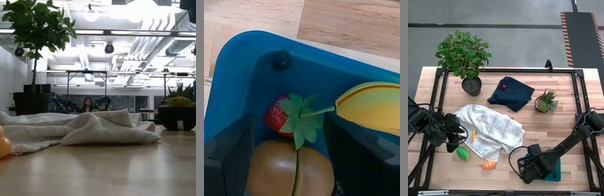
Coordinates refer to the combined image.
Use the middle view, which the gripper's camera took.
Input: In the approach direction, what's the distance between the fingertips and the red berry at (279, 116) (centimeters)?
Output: 2.5 centimeters
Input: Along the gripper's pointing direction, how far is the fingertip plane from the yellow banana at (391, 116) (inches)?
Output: 0.6 inches
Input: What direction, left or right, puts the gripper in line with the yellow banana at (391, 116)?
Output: Right
